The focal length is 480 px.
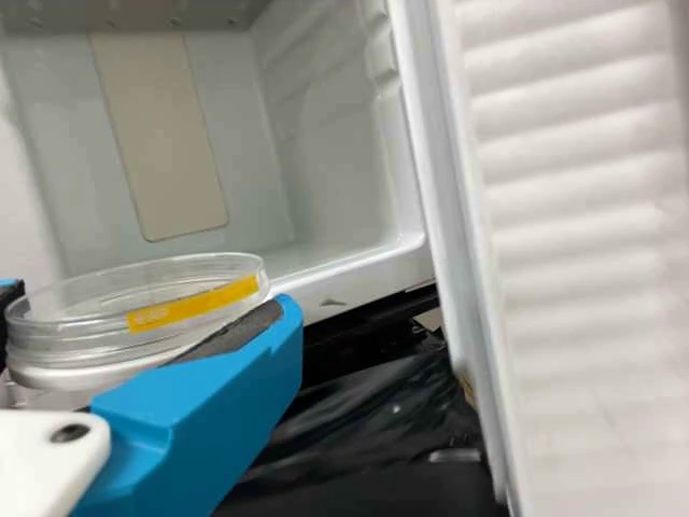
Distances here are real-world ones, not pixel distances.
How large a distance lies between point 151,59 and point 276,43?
0.457ft

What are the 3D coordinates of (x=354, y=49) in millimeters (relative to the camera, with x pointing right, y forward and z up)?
(9, 426, 183)

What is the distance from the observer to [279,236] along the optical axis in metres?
0.623

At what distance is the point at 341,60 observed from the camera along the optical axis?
450 millimetres

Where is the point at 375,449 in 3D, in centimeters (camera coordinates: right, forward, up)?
(1.8, 29.1, -11.4)

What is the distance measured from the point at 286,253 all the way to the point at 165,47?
0.884ft

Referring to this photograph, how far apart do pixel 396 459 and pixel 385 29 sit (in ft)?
1.024

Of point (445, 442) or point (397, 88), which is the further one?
point (397, 88)

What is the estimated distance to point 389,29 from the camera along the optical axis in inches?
14.94

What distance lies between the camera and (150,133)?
544 mm

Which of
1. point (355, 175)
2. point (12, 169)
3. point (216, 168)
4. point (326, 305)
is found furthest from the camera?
point (216, 168)

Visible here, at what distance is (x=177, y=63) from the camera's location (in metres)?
0.555

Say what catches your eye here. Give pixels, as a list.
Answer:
- petri dish (81, 350)

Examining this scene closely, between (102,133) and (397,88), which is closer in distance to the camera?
(397,88)

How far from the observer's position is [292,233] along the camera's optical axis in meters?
0.632

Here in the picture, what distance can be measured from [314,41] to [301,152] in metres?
0.123

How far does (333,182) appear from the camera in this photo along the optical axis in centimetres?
51.7

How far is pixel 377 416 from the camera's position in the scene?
0.328 meters
